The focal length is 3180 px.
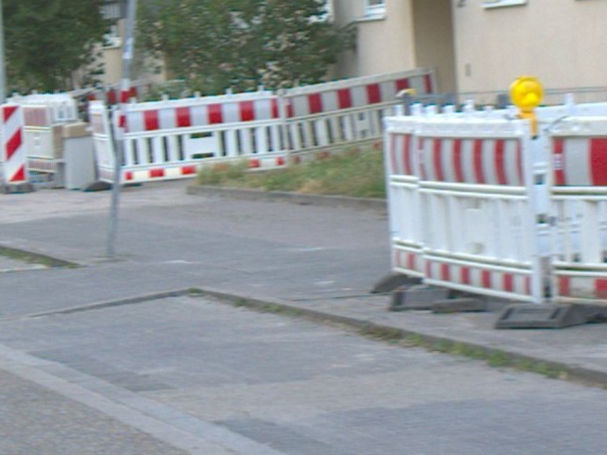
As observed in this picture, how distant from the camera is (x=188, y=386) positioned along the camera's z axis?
15941 millimetres

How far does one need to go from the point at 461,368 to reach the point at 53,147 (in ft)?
87.1

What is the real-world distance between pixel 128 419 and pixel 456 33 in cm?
2624

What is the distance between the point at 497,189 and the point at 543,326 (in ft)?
4.53

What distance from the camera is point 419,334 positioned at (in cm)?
1749

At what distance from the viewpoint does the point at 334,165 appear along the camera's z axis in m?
39.9

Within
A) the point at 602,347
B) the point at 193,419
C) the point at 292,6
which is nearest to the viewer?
the point at 193,419

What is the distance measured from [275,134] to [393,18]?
4.26 meters

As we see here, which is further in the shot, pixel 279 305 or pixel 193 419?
pixel 279 305

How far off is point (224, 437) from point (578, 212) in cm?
736

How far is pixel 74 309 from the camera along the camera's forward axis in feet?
69.6

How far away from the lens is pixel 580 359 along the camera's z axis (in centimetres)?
1567

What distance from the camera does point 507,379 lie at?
1558cm

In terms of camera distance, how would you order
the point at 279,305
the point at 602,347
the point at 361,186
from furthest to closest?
the point at 361,186, the point at 279,305, the point at 602,347

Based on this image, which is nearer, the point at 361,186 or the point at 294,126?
the point at 361,186

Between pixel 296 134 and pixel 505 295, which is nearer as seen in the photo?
pixel 505 295

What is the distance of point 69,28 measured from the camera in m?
50.8

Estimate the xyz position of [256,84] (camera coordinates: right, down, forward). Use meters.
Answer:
(-0.63, -1.93, 43.23)

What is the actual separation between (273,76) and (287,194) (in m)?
8.61

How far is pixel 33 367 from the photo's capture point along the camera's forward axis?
17.5 m

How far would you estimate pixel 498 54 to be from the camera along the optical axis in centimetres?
3808

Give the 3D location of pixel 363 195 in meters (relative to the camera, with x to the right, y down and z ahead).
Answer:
(0.60, -0.31, 32.11)

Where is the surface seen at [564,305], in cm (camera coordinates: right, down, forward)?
(139, 41, 1709)
